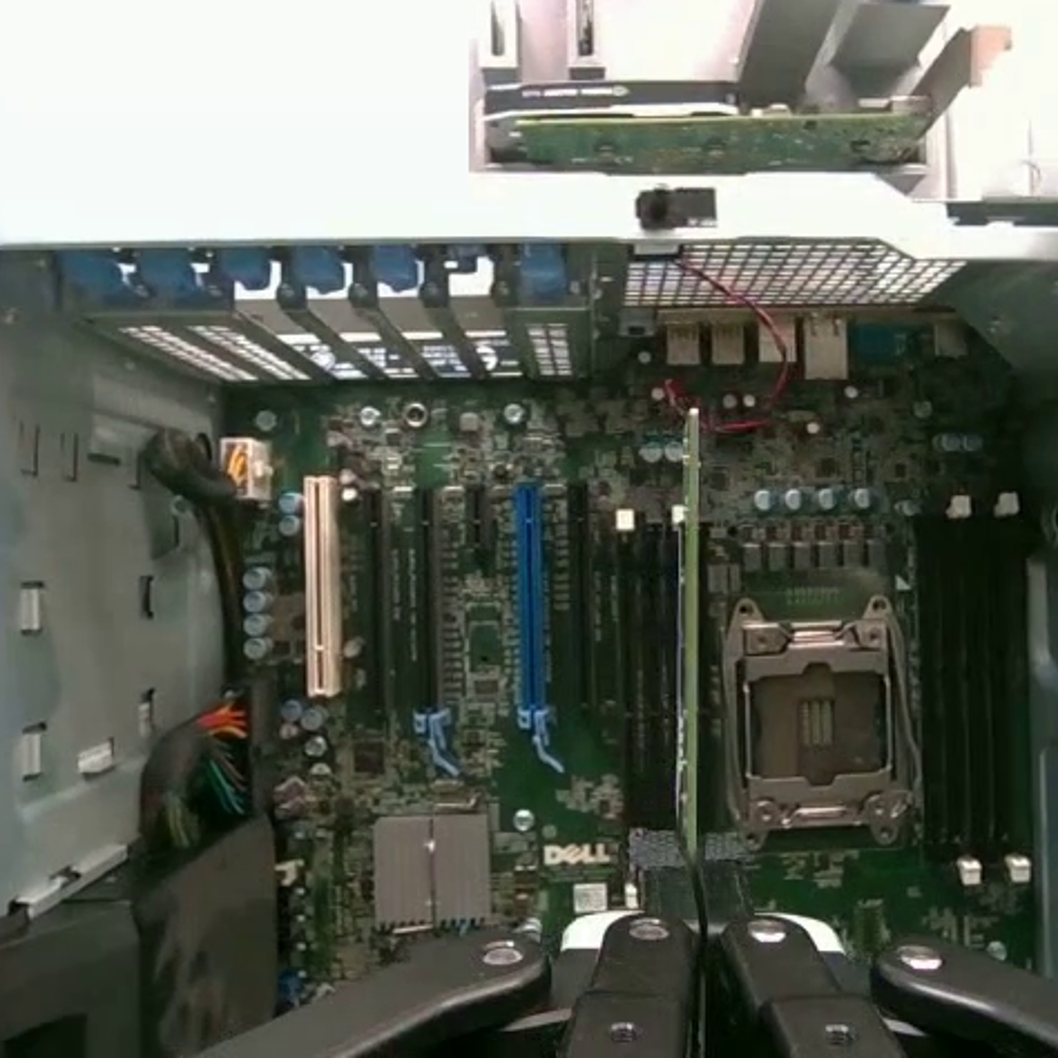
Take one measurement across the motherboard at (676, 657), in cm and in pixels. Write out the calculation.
Physical span ≈ 30.8 cm
Edges: (270, 680), (1021, 639)
Apparent span = √((1021 − 270)² + (680 − 639)²) = 752 px
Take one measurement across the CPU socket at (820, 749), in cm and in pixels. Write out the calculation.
Physical span ≈ 8.3 cm
Edges: (817, 623), (823, 826)
Apparent span = √((823 − 817)² + (826 − 623)²) = 203 px
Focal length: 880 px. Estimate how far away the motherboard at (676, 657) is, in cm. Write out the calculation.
Distance from the camera = focal length × physical span / apparent span = 880 × 30.8 / 752 = 36.0 cm
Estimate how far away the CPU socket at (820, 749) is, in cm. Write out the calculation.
Distance from the camera = focal length × physical span / apparent span = 880 × 8.3 / 203 = 36.0 cm
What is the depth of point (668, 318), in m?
0.339
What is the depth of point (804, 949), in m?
0.095
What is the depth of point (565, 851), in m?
0.355
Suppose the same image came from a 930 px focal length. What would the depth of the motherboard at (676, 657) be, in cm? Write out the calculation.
Distance from the camera = focal length × physical span / apparent span = 930 × 30.8 / 752 = 38.1 cm
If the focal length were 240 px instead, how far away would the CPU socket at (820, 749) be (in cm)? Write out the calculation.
Distance from the camera = focal length × physical span / apparent span = 240 × 8.3 / 203 = 9.8 cm
